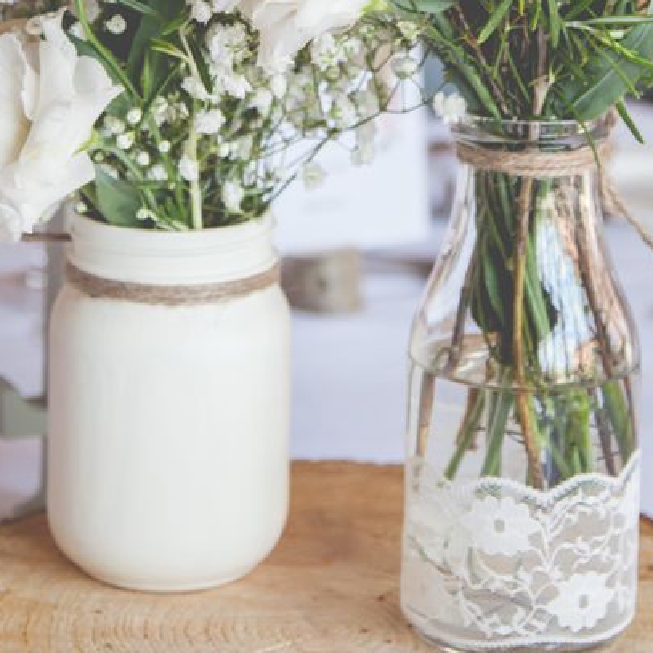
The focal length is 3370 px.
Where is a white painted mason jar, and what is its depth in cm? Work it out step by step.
Position in the image: (167, 403)
Opposite edges: (164, 588), (175, 233)
Apparent span = √((175 − 164)² + (588 − 233)²) = 355 px
Actual span ≈ 12.2 cm
Depth = focal length × actual span / apparent span = 3370 × 12.2 / 355 = 115.8 cm
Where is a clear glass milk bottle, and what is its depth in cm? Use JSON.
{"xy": [523, 409], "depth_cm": 112.2}
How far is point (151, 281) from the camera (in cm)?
114.5
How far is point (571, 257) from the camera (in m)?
1.126
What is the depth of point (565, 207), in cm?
112.4
